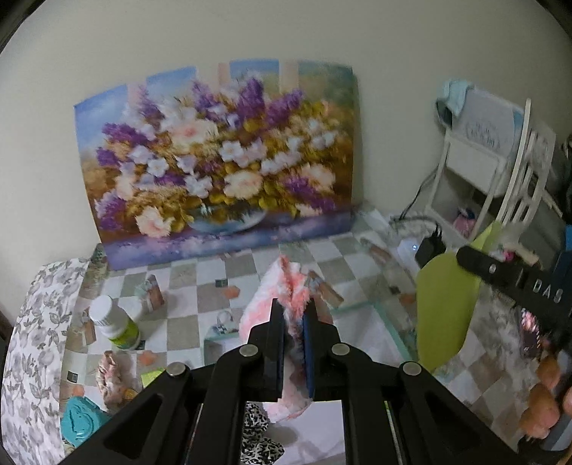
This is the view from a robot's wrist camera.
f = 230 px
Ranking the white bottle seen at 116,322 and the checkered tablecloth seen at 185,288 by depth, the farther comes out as the checkered tablecloth.
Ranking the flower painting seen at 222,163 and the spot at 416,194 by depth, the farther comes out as the spot at 416,194.
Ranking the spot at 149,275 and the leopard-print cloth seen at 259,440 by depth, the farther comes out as the spot at 149,275.
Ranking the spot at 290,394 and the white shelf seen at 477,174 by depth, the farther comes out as the white shelf seen at 477,174.
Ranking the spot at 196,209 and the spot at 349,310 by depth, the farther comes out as the spot at 196,209.
